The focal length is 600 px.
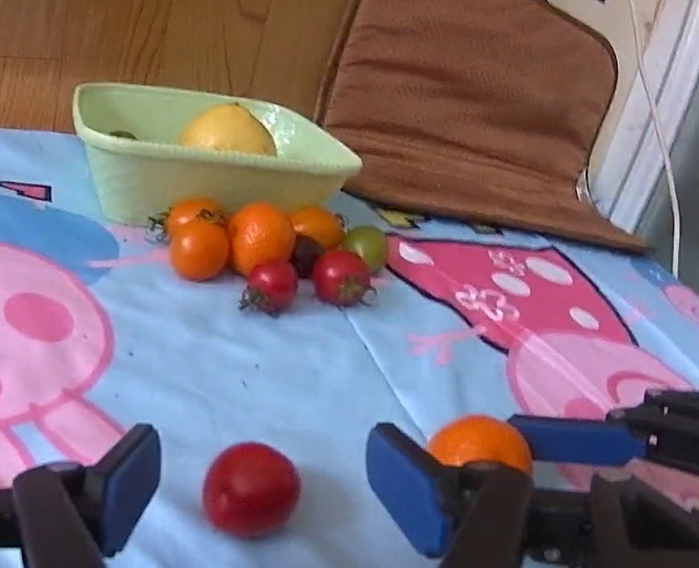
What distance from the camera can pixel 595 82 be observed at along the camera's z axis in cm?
67.4

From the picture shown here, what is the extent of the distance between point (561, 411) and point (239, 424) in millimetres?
165

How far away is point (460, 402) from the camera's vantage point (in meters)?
0.269

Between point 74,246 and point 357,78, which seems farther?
point 357,78

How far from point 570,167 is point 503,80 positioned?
168mm

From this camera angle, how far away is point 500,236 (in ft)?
1.624

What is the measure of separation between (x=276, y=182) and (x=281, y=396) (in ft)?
0.458

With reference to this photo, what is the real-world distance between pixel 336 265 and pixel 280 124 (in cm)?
20.1

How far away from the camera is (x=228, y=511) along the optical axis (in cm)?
16.5

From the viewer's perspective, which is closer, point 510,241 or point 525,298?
point 525,298

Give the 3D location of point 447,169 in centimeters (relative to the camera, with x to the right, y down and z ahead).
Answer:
(10.2, -11.7, 60.8)

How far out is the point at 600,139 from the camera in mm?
743

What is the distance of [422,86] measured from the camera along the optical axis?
583 millimetres

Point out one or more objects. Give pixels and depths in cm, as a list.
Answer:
- brown cushion [469, 122]: 62.6 cm
- red tomato [250, 499]: 16.6 cm
- lemon [228, 130]: 36.0 cm
- pale green bowl [178, 178]: 30.9 cm

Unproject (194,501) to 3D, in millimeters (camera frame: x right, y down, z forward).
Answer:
(-48, 70, 180)

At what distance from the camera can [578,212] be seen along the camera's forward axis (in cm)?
65.6

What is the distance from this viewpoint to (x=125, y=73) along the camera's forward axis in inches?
19.21

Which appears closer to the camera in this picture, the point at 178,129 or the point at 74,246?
the point at 74,246
